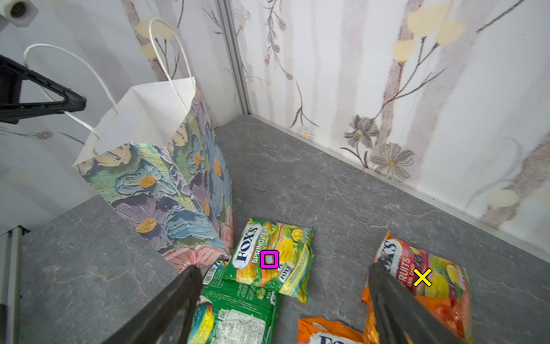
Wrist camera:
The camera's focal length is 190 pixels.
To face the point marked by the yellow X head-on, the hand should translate 23 cm right and 20 cm down.
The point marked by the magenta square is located 27 cm from the end effector's fingertips.
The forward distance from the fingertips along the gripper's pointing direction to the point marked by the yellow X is 14 cm.
